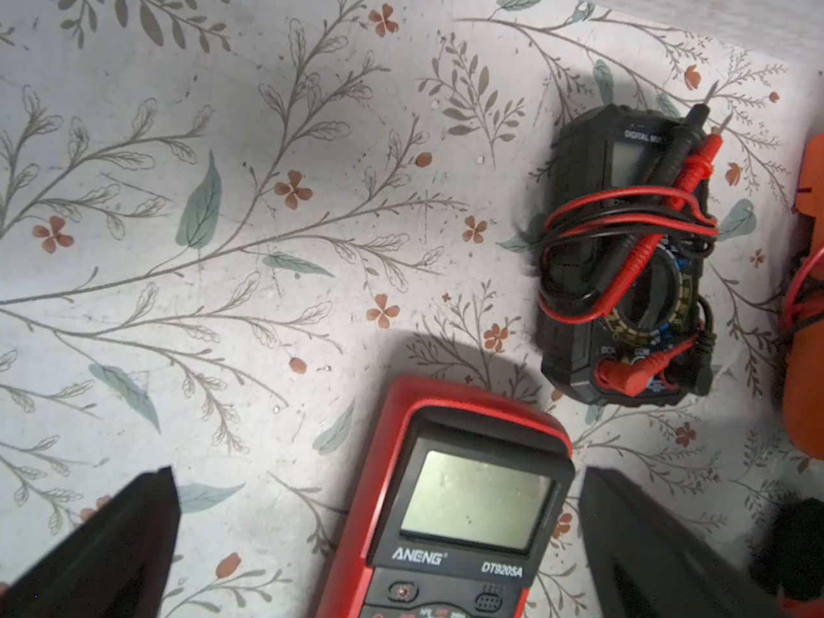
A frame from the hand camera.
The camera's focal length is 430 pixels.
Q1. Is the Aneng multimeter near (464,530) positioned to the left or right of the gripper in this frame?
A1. Right.

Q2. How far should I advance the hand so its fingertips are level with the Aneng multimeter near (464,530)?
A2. 4.8 centimetres.

